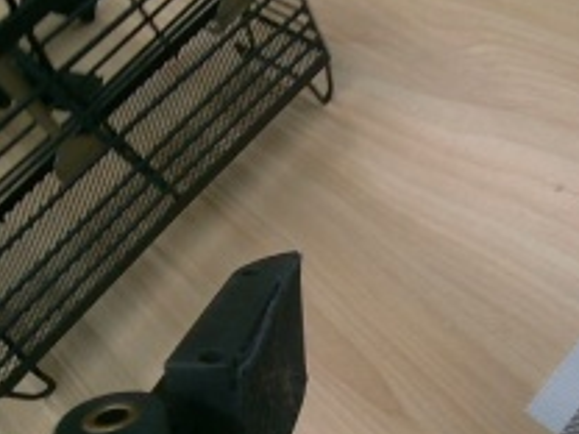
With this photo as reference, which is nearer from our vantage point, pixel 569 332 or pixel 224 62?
pixel 569 332

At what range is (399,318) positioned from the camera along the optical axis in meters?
0.235

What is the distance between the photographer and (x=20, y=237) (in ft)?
1.066

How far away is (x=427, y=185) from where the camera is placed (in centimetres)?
26.1

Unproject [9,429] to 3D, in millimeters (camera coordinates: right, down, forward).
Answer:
(-117, 91, 279)

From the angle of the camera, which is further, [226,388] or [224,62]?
[224,62]

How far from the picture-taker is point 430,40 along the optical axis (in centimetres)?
30.4

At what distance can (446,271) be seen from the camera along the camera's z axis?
9.35 inches

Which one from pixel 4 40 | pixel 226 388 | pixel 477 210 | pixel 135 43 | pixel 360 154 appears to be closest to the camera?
pixel 226 388

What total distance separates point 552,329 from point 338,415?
8.7cm

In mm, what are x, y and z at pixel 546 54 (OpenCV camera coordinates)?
(121, -78, 273)

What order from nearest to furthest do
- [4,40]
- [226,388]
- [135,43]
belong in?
[226,388] → [4,40] → [135,43]

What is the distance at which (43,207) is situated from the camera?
32.0 centimetres

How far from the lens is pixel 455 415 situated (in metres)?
0.208

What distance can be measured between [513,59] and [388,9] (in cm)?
7.9

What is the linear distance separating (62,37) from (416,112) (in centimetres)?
26.1

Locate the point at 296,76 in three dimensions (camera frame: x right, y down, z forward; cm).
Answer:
(0.5, -6.7, 29.9)

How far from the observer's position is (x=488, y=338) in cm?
21.7

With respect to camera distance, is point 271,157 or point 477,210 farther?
point 271,157

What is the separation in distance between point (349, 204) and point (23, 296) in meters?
0.160

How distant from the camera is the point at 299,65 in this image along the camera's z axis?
1.008 ft

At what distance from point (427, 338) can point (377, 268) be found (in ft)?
0.125

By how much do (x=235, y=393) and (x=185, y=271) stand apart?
0.722ft
